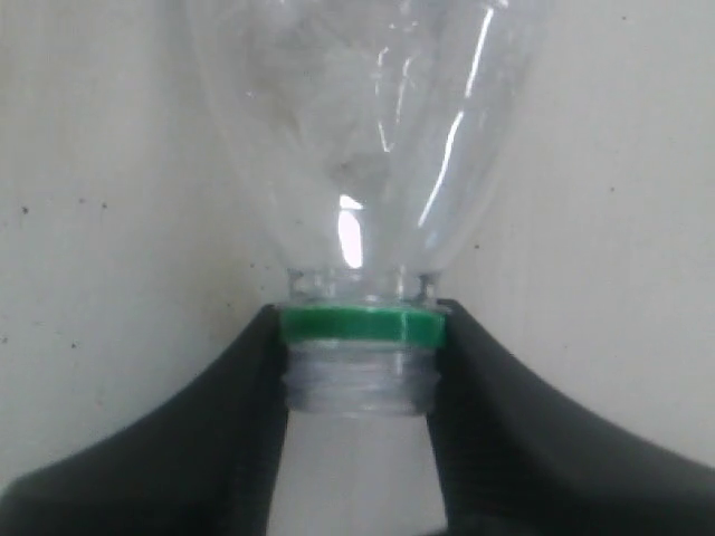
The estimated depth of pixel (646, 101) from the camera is 0.146 metres.
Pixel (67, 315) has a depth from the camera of 0.125 metres.
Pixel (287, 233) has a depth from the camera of 0.129 metres.
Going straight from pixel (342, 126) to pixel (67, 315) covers 0.075 metres.
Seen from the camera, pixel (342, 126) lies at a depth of 0.126 metres.
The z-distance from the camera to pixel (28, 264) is 0.125 metres.
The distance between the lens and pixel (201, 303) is 0.129 metres.
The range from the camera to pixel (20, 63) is 0.129 metres.
